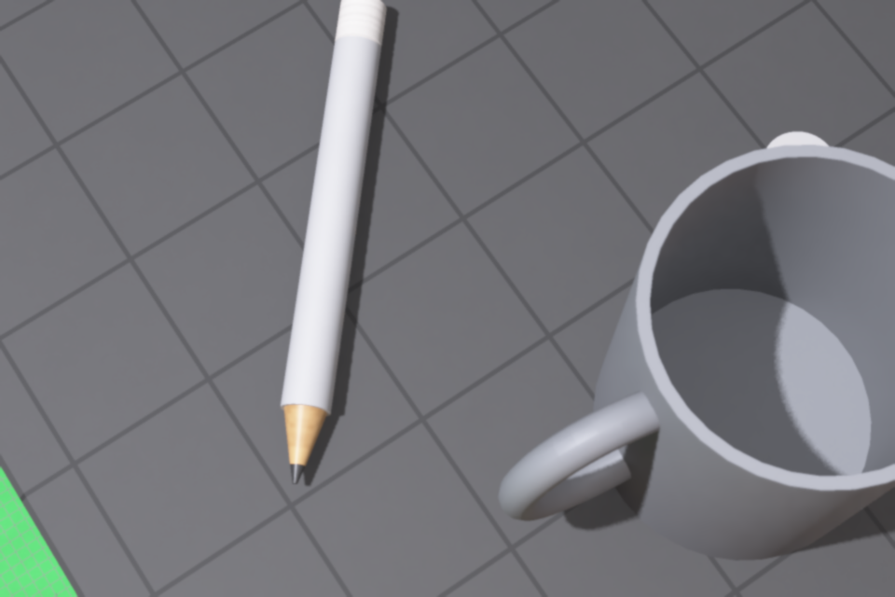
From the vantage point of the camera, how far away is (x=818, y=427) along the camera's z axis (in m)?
0.417

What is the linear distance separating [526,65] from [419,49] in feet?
0.109

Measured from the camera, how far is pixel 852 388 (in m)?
0.420

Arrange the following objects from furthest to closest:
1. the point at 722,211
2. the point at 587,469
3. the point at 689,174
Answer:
the point at 689,174 → the point at 587,469 → the point at 722,211

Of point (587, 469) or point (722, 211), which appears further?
point (587, 469)

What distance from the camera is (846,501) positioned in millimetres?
332

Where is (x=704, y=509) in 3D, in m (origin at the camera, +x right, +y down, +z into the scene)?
(0.062, 0.051, 0.364)

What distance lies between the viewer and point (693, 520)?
378 millimetres

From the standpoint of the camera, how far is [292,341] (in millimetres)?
417

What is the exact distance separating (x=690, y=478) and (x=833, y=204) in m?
0.076

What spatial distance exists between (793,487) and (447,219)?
156 millimetres

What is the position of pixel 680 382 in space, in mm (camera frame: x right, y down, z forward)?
(65, 24, 420)

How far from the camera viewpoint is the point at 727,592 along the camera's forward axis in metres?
0.406

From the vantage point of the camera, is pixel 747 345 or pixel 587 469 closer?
pixel 587 469

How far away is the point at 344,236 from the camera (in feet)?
1.395

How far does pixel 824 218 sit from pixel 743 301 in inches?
2.39

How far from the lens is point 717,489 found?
34.2 cm
